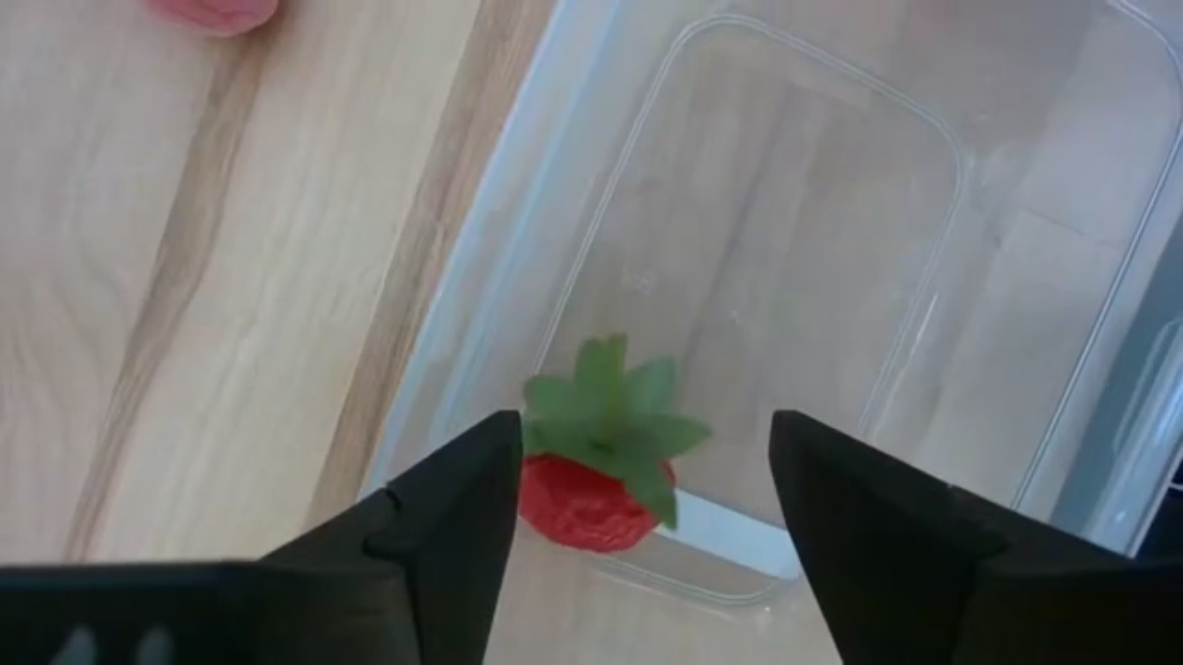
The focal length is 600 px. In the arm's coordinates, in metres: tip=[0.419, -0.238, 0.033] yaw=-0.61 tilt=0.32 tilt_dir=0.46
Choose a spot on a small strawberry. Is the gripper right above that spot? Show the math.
Small strawberry: pixel (605, 433)
Spot straight below the gripper: (620, 411)
Offset right in the image ≈ -0.004 m
Offset up in the image ≈ -0.005 m
Image right, in the arm's axes = (cos(yaw), sin(yaw)) = (cos(-0.61), sin(-0.61)) = (0.820, -0.573)
Image up, in the arm's axes = (-sin(yaw), cos(yaw)) = (0.573, 0.820)
Move = offset right × image right + offset up × image up = -0.004 × (0.820, -0.573) + (-0.005) × (0.573, 0.820) = (-0.006, -0.002) m
New position = tip + move = (0.419, -0.238) + (-0.006, -0.002) = (0.413, -0.240) m
Length of the move = √((-0.006)² + (-0.002)²) = 0.006 m
Lined up (within 0.02 m)? 0.006 < 0.02, so yes
